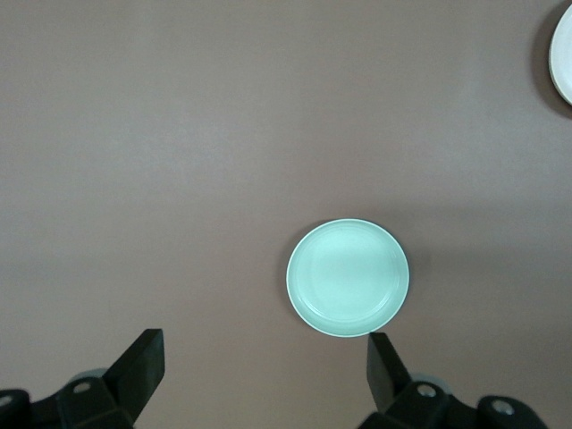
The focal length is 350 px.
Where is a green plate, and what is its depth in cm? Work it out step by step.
Location: (349, 270)
Edges: (287, 277), (408, 277)
Apparent size = 408 - 287 = 121 px
Real size ≈ 19.7 cm
Depth = focal length × real size / apparent size = 350 × 19.7 / 121 = 57.0 cm
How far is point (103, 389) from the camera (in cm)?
10.3
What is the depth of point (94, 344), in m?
0.609
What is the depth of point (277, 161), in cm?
56.7
